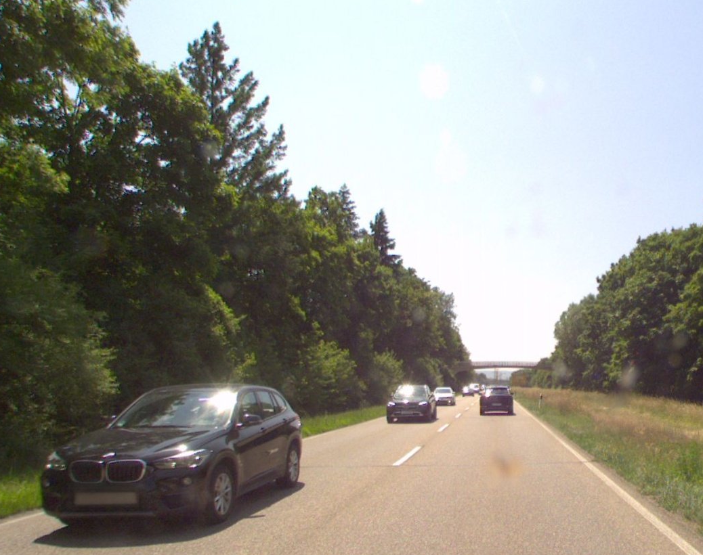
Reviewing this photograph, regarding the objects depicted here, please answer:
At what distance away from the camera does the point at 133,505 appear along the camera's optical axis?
8.76 meters

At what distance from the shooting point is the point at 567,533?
605 cm

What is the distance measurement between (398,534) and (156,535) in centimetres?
260

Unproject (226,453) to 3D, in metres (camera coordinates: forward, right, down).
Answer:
(8.53, -1.50, 2.20)

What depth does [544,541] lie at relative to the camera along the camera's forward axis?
5771 millimetres

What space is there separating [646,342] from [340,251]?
23.6 m

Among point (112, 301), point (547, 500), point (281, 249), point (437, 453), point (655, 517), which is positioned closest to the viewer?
point (655, 517)

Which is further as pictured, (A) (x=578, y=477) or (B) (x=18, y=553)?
(A) (x=578, y=477)

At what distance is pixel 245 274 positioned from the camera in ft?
123

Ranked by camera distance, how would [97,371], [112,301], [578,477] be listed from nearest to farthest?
1. [578,477]
2. [97,371]
3. [112,301]

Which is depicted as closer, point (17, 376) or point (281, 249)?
point (17, 376)

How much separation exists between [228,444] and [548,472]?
18.0 ft

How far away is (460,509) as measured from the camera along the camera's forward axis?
7675mm

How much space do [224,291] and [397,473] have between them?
2339 centimetres

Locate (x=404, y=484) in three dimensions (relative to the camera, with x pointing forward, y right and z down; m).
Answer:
(9.97, 0.85, 3.17)

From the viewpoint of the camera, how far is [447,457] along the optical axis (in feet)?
45.3

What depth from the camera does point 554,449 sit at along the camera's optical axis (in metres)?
14.4

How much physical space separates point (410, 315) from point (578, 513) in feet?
235

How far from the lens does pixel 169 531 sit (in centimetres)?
736

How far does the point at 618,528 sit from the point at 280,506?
14.4 ft

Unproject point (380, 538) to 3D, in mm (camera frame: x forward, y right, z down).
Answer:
(6426, 306, 2592)

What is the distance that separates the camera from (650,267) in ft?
169

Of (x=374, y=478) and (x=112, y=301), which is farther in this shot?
(x=112, y=301)
